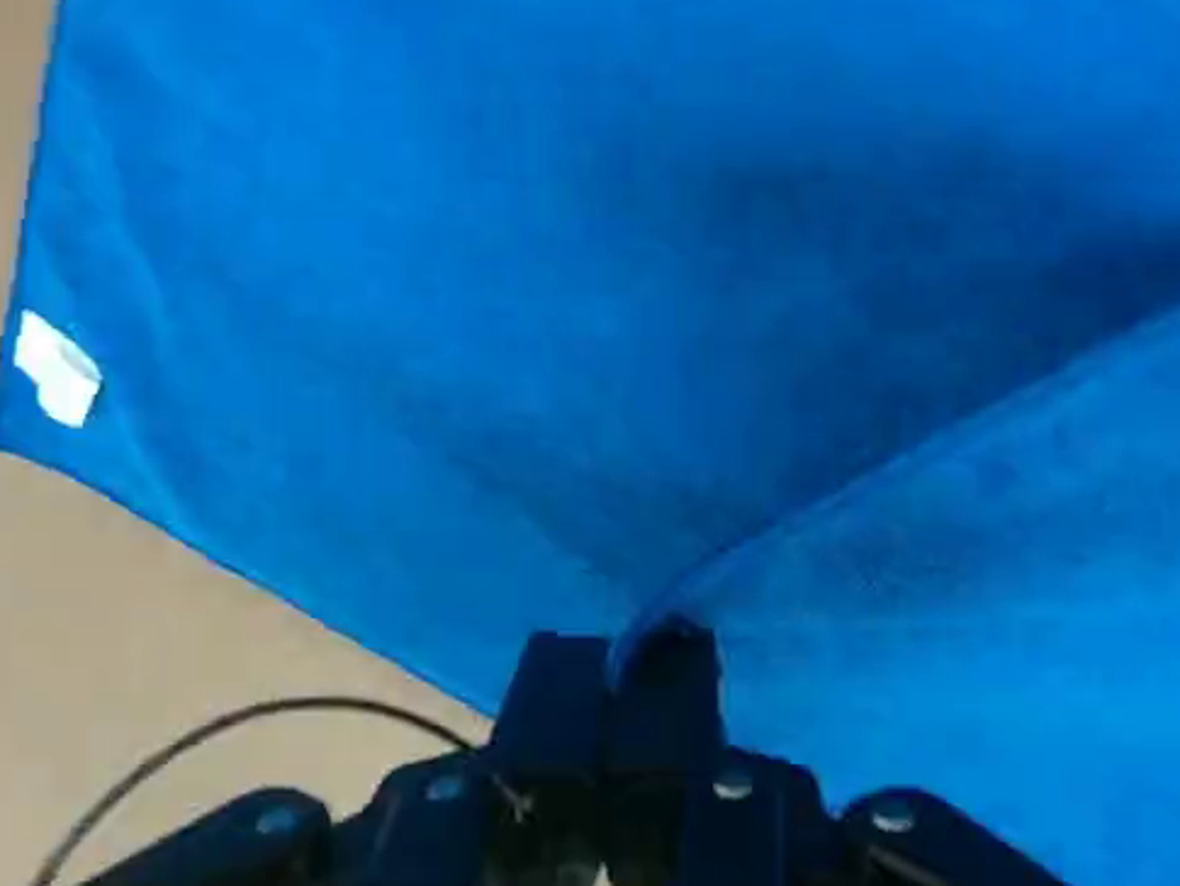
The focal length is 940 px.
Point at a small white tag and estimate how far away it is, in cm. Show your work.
Pixel: (66, 376)
Endpoints: (17, 335), (89, 407)
Apparent size = √((89 - 17)² + (407 - 335)²) = 102 px
Physical size ≈ 3.2 cm
Distance = focal length · physical size / apparent size = 940 · 3.2 / 102 = 29.5 cm
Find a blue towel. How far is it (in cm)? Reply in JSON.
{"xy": [855, 230], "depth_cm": 23.0}
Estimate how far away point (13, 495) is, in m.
0.34
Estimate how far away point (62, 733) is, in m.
0.39
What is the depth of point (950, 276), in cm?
23.0
